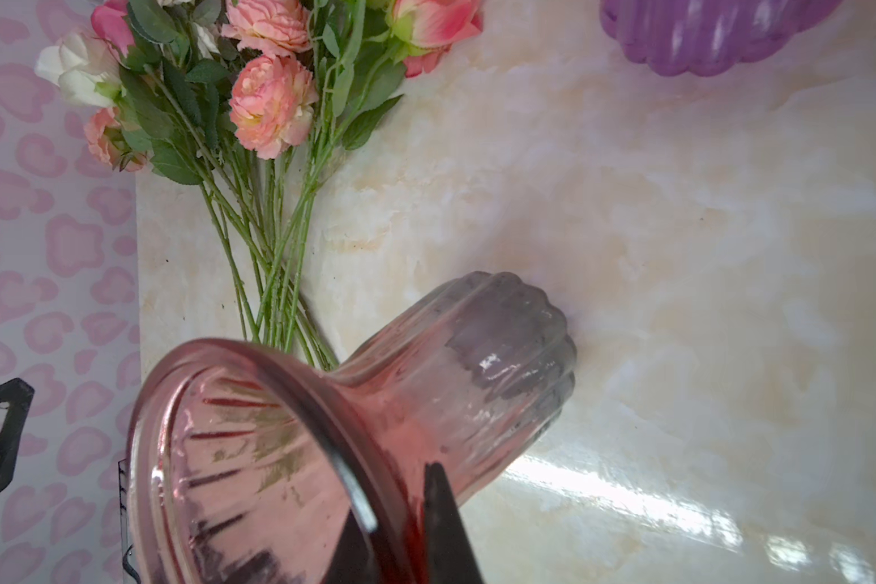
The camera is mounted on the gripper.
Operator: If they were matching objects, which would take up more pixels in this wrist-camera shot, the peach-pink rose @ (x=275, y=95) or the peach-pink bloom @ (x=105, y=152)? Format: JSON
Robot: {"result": "the peach-pink rose"}
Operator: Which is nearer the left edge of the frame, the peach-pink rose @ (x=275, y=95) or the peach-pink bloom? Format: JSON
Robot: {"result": "the peach-pink bloom"}
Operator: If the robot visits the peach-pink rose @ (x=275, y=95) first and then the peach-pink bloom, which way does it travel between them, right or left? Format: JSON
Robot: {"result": "left"}
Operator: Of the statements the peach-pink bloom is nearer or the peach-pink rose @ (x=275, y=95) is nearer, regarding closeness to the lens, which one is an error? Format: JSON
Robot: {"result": "the peach-pink bloom is nearer"}
